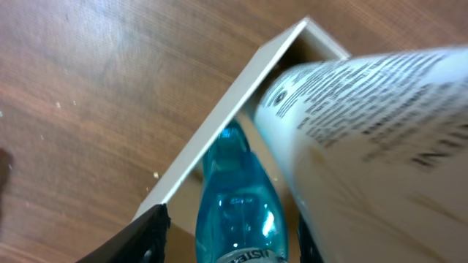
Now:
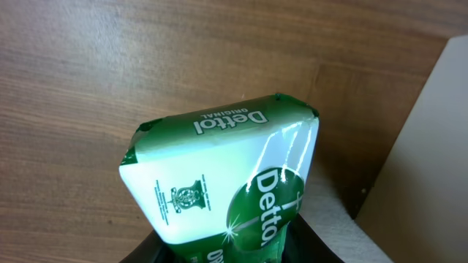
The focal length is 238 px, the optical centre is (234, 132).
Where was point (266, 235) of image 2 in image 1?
moved
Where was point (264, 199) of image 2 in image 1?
moved
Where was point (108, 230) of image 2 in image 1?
out of view
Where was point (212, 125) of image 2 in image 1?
moved
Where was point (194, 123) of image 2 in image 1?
moved
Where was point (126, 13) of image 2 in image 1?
out of view
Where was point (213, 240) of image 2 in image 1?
moved
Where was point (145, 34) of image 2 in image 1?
out of view
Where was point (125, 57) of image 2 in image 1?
out of view
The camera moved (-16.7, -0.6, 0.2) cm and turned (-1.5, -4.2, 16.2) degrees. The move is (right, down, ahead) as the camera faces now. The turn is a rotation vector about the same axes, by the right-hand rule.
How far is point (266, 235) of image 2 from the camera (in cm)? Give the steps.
Match in image 1: it moved, so can't triangulate
Depth ≈ 6.9 cm
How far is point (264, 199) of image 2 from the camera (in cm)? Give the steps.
Match in image 1: it moved, so can't triangulate
Depth ≈ 6.4 cm
